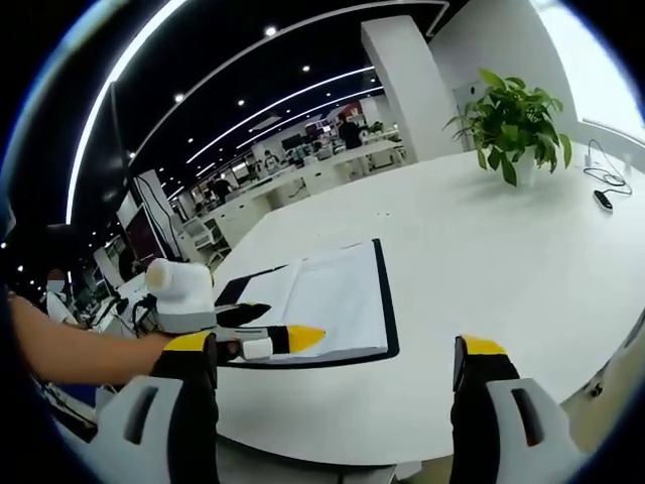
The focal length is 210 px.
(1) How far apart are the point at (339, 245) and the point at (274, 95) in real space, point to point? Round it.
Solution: 5.2m or so.
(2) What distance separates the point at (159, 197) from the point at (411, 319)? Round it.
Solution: My estimate is 5.4m.
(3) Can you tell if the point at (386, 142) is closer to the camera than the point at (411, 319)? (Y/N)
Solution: N
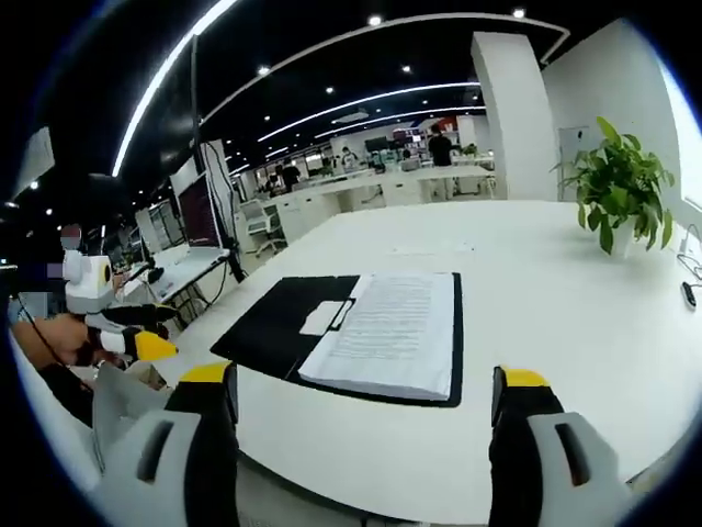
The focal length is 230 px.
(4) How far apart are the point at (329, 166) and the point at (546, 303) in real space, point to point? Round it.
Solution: 6.2m or so.
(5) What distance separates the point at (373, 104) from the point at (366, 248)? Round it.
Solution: My estimate is 6.3m.
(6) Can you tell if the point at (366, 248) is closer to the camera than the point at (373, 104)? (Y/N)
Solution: Y
